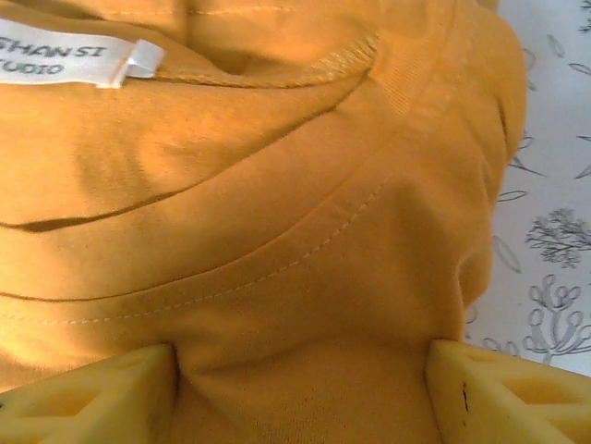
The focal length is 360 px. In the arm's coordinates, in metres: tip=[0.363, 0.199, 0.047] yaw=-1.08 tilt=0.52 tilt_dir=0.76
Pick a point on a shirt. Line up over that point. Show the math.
Shirt: at (231, 185)
Going straight down, the gripper lands at: (302, 359)
Gap right in the image ≈ -0.015 m
Gap up in the image ≈ 0.044 m
Image right, in the arm's axes = (cos(yaw), sin(yaw)) = (cos(-1.08), sin(-1.08)) = (0.471, -0.882)
Image up, in the arm's axes = (-sin(yaw), cos(yaw)) = (0.882, 0.471)
Move = gap right × image right + gap up × image up = -0.015 × (0.471, -0.882) + 0.044 × (0.882, 0.471) = (0.032, 0.034) m
New position = tip + move = (0.363, 0.199) + (0.032, 0.034) = (0.395, 0.233) m
Length of the move = √(0.032² + 0.034²) = 0.047 m
Already lined up (within 0.02 m)? 0.047 ≥ 0.02, so no
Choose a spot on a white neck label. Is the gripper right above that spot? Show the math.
White neck label: at (78, 60)
Going straight down, the gripper lands at: (302, 359)
Gap right in the image ≈ -0.054 m
Gap up in the image ≈ 0.078 m
Image right, in the arm's axes = (cos(yaw), sin(yaw)) = (cos(-1.08), sin(-1.08)) = (0.471, -0.882)
Image up, in the arm's axes = (-sin(yaw), cos(yaw)) = (0.882, 0.471)
Move = gap right × image right + gap up × image up = -0.054 × (0.471, -0.882) + 0.078 × (0.882, 0.471) = (0.043, 0.084) m
New position = tip + move = (0.363, 0.199) + (0.043, 0.084) = (0.406, 0.283) m
Length of the move = √(0.043² + 0.084²) = 0.094 m
Lined up (within 0.02 m)? 0.094 ≥ 0.02, so no
